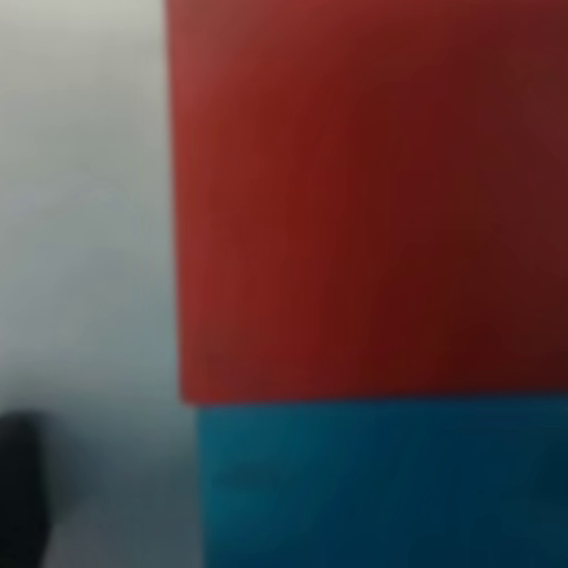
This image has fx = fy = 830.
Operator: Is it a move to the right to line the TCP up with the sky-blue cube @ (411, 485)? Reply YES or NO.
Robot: YES
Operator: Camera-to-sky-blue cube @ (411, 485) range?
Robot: Approx. 11.1 cm
